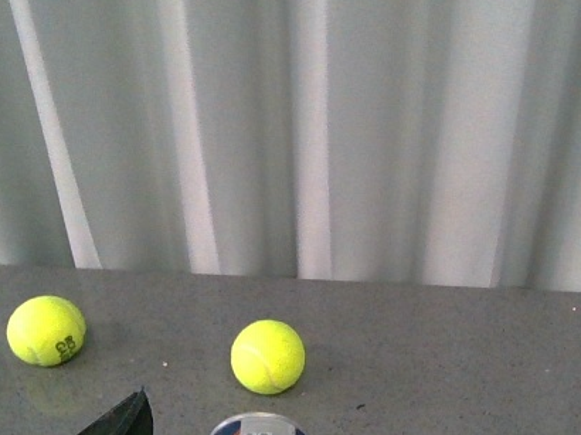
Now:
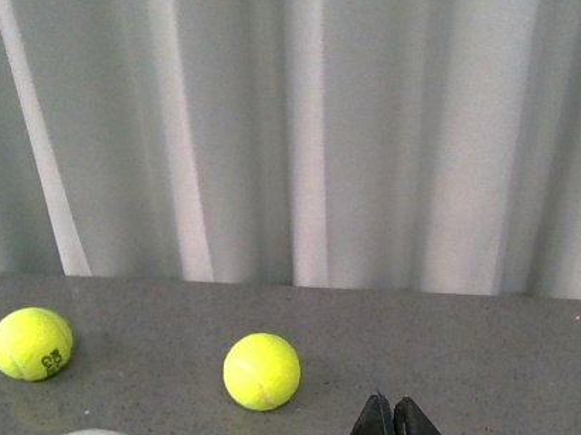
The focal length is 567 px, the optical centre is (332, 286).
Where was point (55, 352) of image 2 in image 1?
[69, 338]
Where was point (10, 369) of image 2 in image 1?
[26, 354]
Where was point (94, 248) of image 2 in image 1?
[104, 242]
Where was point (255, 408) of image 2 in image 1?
[262, 392]
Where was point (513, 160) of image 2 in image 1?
[511, 155]
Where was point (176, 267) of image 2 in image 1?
[184, 260]
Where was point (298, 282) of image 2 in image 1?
[302, 275]
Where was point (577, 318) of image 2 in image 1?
[573, 309]
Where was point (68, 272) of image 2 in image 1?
[79, 265]
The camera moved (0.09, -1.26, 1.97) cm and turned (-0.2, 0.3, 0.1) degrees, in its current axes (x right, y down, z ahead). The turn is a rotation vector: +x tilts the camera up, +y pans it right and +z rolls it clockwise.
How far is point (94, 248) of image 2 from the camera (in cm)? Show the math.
Same point in image 1: (104, 242)
Lens distortion: small
With the camera's turn undone = (104, 242) rotated by (0.2, -0.3, -0.1) degrees = (100, 240)
Disparity in y = 240 - 248 = -8 px, too small to triangulate
Depth ≈ 69.3 cm
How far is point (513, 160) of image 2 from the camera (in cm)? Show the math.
Same point in image 1: (511, 155)
Lens distortion: small
With the camera's turn undone = (511, 155) rotated by (0.2, -0.3, -0.1) degrees = (508, 153)
Disparity in y = 153 - 160 = -7 px, too small to triangulate
Depth ≈ 60.0 cm
